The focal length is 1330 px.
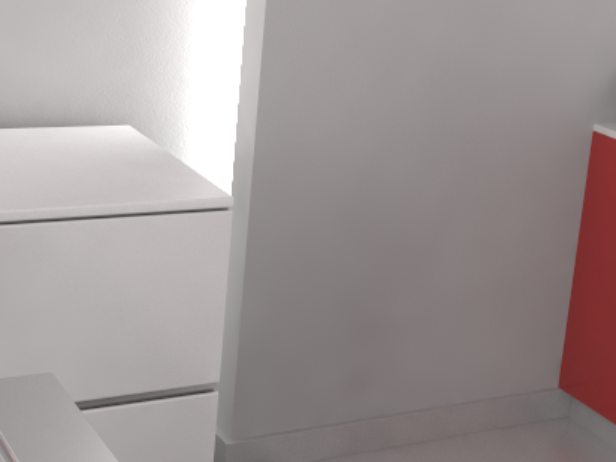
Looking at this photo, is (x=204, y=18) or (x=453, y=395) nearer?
(x=204, y=18)

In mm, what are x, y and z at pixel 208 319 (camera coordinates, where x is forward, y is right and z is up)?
(2710, -199, -176)

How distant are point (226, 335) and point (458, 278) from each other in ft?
2.15

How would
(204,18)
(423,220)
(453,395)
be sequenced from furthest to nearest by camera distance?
(453,395), (423,220), (204,18)

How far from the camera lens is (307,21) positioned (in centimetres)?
314

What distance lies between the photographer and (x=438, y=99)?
338 centimetres

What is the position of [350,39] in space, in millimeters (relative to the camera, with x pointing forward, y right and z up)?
(3207, 104, 466)

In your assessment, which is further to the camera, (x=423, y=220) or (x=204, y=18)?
(x=423, y=220)

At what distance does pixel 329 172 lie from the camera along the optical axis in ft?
10.8

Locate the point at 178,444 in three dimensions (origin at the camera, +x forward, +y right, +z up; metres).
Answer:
(2.77, -0.26, -0.43)

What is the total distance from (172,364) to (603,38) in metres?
1.59

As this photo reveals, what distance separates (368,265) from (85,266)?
3.47 ft

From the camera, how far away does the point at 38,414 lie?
1400 millimetres

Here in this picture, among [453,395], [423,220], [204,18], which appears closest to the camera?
[204,18]

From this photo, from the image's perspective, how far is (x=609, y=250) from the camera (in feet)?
11.9

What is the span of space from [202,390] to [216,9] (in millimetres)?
993

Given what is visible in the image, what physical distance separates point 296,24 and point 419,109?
1.41 ft

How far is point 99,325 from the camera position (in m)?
2.60

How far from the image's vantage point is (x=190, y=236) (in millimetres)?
2633

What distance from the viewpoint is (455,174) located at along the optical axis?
3.48 metres

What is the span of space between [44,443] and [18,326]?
1217 mm

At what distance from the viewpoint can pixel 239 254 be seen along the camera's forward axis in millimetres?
3286
